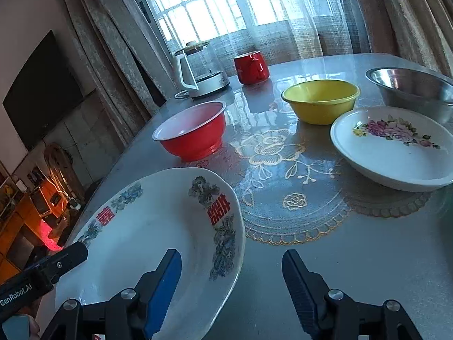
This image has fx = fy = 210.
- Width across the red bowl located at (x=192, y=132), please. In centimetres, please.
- ~9.0cm
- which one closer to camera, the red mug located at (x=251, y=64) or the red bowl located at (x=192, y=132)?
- the red bowl
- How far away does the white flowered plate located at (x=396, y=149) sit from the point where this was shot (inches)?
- ~6.7in
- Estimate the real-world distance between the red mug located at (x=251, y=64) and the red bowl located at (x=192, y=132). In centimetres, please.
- ~36.9cm
